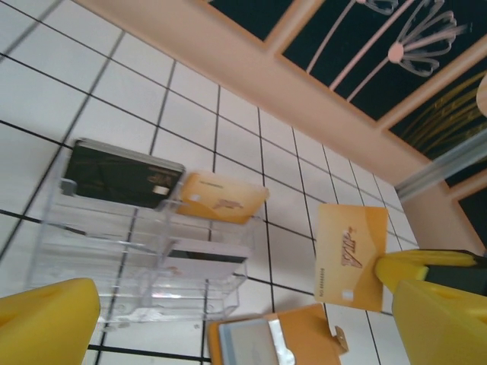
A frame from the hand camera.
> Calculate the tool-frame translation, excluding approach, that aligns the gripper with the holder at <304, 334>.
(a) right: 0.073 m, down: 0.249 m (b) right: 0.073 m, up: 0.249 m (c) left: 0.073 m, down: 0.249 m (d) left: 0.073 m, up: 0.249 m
(a)
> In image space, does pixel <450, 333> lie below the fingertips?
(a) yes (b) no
(a)
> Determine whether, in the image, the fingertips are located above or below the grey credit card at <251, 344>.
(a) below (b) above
(b)
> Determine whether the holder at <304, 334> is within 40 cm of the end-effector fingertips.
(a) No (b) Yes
(b)
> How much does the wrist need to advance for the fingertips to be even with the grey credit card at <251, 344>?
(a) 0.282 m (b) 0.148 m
(b)
